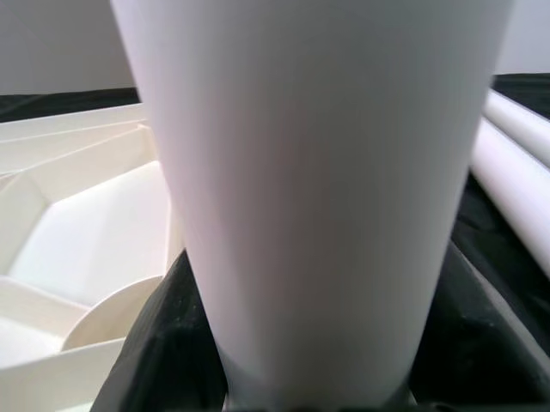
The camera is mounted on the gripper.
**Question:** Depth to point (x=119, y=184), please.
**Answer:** 29.4 cm

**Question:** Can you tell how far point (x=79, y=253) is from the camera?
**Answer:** 22.2 cm

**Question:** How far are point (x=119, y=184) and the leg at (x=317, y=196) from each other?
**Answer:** 28.0 cm

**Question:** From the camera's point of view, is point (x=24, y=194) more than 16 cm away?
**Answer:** yes

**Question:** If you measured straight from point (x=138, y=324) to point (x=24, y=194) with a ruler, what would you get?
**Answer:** 27.6 cm

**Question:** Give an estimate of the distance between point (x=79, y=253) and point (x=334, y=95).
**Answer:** 22.8 cm

